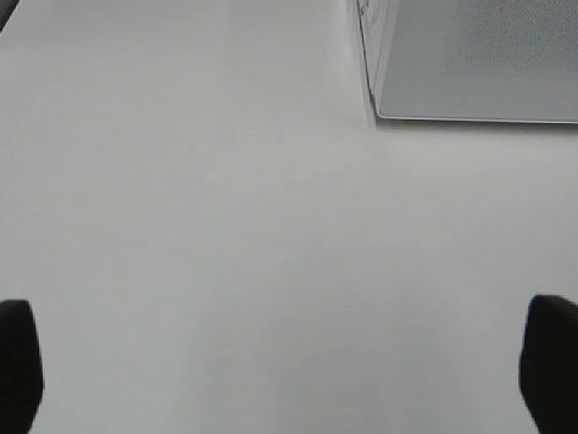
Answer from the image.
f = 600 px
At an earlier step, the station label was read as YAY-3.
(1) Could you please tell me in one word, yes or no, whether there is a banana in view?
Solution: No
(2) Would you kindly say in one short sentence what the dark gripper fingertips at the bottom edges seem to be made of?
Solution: They seem to be made of rubber or plastic.
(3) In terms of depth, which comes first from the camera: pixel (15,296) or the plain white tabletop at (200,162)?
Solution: pixel (15,296)
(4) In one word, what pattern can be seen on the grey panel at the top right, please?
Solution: Dots
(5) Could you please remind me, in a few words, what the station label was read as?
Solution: It was YAY-3.
